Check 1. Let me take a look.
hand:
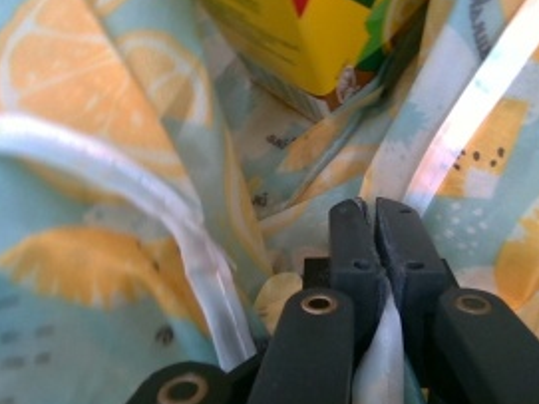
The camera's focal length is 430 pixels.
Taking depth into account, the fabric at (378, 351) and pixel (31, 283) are 7.2 cm apart.
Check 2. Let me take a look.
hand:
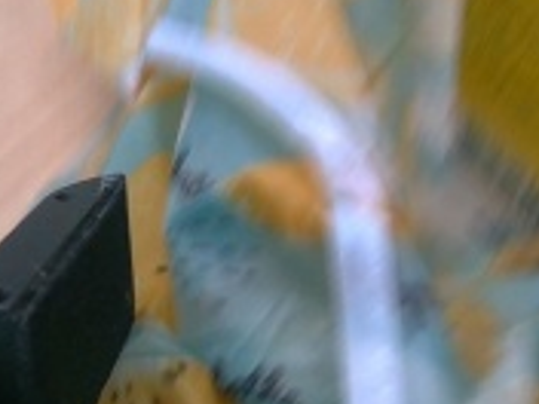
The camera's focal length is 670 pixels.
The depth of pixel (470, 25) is 13.4 cm.
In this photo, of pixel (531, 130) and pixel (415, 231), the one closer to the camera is pixel (531, 130).
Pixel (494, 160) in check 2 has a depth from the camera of 15.8 cm.
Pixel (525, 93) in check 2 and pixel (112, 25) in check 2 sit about 13.7 cm from each other.
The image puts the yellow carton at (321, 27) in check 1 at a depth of 9.2 cm.
